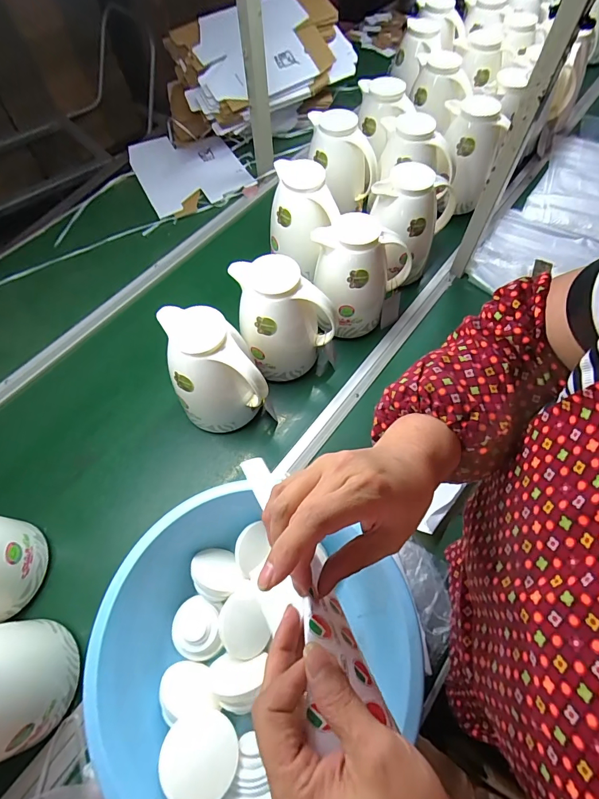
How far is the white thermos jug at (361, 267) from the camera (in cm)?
79.8
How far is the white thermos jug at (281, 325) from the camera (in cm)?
72.4
